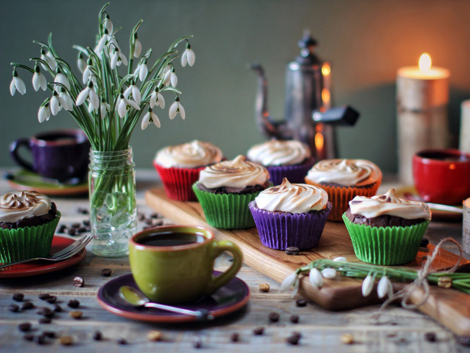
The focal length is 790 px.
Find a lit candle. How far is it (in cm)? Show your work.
Pixel: (421, 111)
Endpoints: (411, 183), (429, 54)
Size in pixels = √((429 − 411)² + (183 − 54)²) = 130 px
True size ≈ 18.3 cm
Distance from the camera = focal length × true size / size in pixels = 790 × 18.3 / 130 = 111.2 cm
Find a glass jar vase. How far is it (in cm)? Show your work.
Pixel: (112, 202)
Endpoints: (112, 152), (112, 256)
Size in pixels = 256 − 152 = 104 px
True size ≈ 10.9 cm
Distance from the camera = focal length × true size / size in pixels = 790 × 10.9 / 104 = 82.8 cm
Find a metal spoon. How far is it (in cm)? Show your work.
Pixel: (146, 302)
Endpoints: (119, 292), (213, 319)
Size in pixels = √((213 − 119)² + (319 − 292)²) = 98 px
True size ≈ 8.5 cm
Distance from the camera = focal length × true size / size in pixels = 790 × 8.5 / 98 = 68.5 cm
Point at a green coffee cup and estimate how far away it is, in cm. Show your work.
Pixel: (179, 263)
Endpoints: (130, 263), (241, 262)
Size in pixels = √((241 − 130)² + (263 − 262)²) = 111 px
True size ≈ 9.5 cm
Distance from the camera = focal length × true size / size in pixels = 790 × 9.5 / 111 = 67.6 cm
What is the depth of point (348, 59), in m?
1.191
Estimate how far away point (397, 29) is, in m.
1.166
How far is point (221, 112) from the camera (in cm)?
124.5
